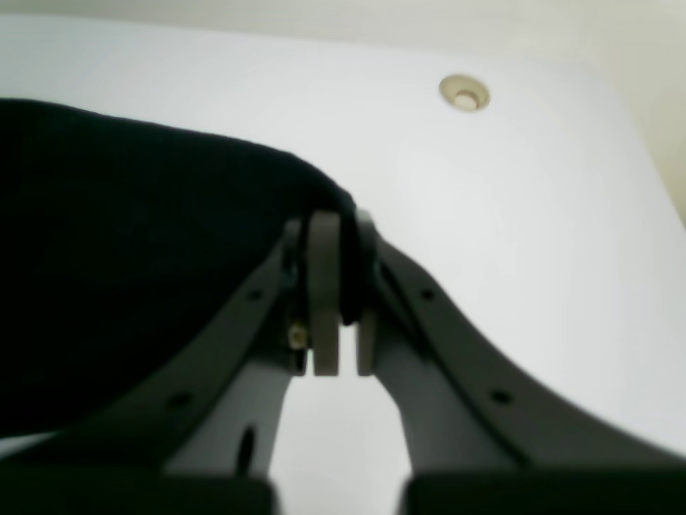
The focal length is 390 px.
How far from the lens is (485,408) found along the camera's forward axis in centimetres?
5.6

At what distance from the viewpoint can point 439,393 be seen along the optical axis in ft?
0.216

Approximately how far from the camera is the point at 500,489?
0.038 m

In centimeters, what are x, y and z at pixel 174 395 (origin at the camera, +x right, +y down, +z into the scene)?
(-2.5, 2.1, 5.9)

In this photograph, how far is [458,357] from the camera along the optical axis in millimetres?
66

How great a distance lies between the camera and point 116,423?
0.173 ft

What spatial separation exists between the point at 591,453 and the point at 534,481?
17 mm

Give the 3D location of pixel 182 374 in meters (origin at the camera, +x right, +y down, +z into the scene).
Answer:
(-0.026, 0.019, 0.063)

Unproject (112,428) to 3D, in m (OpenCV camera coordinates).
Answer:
(-0.031, 0.023, 0.052)

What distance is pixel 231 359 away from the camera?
6.7cm

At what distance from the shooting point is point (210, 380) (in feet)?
0.202

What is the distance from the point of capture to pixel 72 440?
0.162 feet

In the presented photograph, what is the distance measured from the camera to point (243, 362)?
0.066 metres
